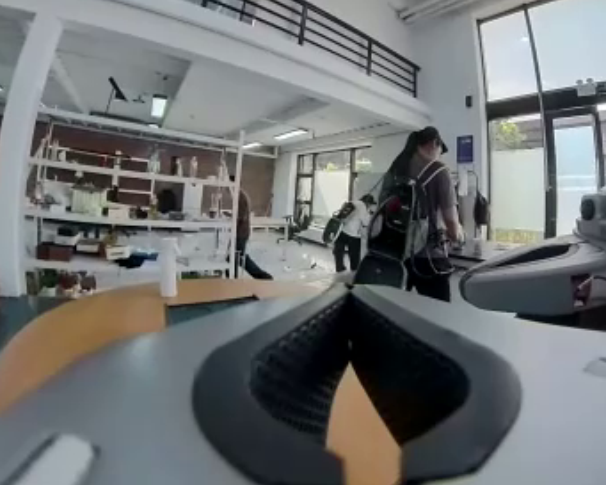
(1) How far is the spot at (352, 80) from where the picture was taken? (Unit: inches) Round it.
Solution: 118 in
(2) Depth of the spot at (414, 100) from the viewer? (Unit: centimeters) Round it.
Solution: 369 cm
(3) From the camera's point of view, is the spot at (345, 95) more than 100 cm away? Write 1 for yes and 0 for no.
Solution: 1
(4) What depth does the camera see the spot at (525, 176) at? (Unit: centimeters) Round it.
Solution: 311 cm
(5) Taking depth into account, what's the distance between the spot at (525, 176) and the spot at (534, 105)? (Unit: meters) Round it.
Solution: 1.13 m
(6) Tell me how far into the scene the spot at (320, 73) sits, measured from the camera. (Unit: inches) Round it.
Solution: 109 in
